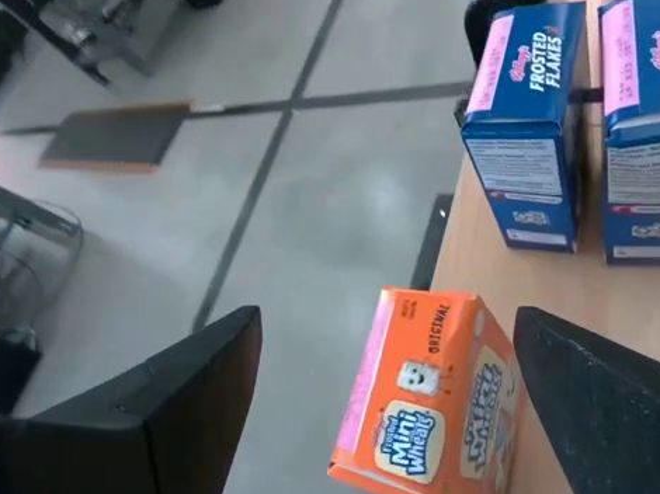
Operator: The gripper tips — how far from the orange box near <427, 400> in centimeters?
Robot: Approx. 5 cm
